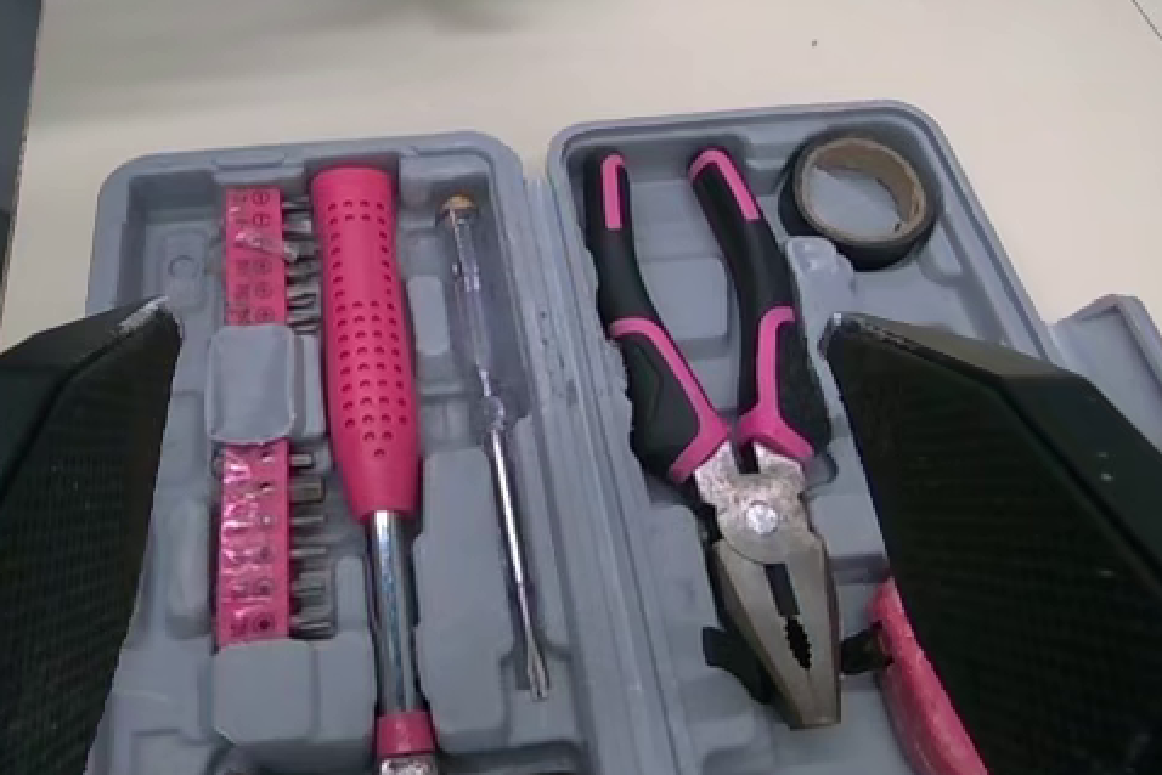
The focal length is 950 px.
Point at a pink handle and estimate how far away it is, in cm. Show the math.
Location: (373, 409)
Edges: (327, 346), (410, 339)
Size in the image = sqrt((410 - 327)^2 + (346 - 339)^2) = 83 px
True size: about 2.1 cm
Distance from the camera = focal length * true size / size in the image = 950 * 2.1 / 83 = 24.0 cm
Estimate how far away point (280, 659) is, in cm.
20.4
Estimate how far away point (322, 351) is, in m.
0.25
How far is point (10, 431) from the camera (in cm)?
6.6
